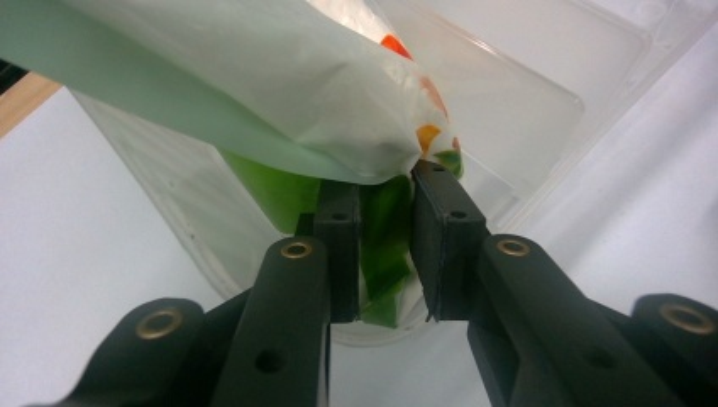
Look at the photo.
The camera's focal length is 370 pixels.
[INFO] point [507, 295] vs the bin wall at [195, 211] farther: bin wall at [195, 211]
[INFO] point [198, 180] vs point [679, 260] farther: point [198, 180]
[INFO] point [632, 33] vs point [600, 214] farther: point [632, 33]
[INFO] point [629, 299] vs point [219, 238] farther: point [219, 238]
